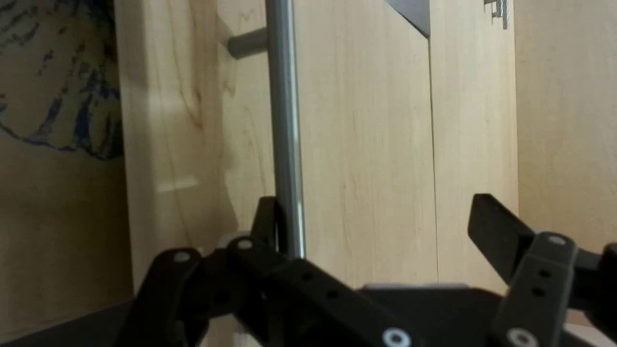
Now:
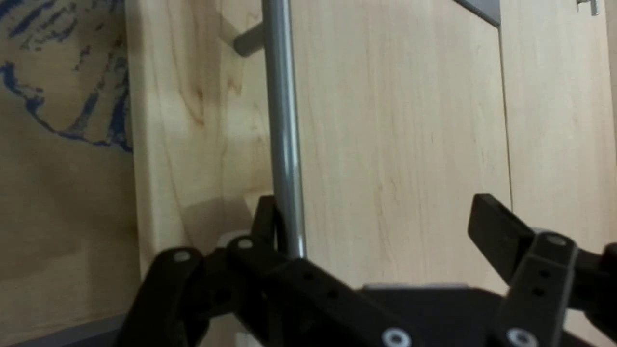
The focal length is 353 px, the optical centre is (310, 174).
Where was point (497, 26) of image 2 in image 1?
[427, 37]
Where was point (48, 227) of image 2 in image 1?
[13, 233]
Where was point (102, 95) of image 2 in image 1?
[67, 100]
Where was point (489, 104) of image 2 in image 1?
[419, 108]
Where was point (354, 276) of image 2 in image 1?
hidden
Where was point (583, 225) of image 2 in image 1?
hidden
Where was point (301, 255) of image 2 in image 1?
on the gripper
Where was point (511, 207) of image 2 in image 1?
[434, 199]
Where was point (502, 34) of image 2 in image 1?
[431, 45]
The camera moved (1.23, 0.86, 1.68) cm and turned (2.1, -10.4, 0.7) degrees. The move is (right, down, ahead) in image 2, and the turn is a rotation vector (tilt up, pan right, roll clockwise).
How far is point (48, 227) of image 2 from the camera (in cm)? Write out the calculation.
In image 1: (13, 233)
Lens distortion: small
Corrected for the turn = (13, 233) rotated by (-2.1, 10.4, -0.7) degrees = (108, 241)
Parallax in x = 108 - 48 = 60 px
Pixels from centre = 108 - 310 = -202 px
Depth = (focal length * move right - pixels from centre * move ahead) / parallax = (353 * 1.23 - (-202) * 1.68) / 60 = (434.19 - (-339.36)) / 60 = 773.55 / 60 = 12.9 cm
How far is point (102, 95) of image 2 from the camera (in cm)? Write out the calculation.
In image 1: (67, 100)
Lens distortion: small
Corrected for the turn = (67, 100) rotated by (-2.1, 10.4, -0.7) degrees = (152, 122)
Parallax in x = 152 - 102 = 50 px
Pixels from centre = 152 - 310 = -158 px
Depth = (focal length * move right - pixels from centre * move ahead) / parallax = (353 * 1.23 - (-158) * 1.68) / 50 = (434.19 - (-265.44)) / 50 = 699.63 / 50 = 14.0 cm
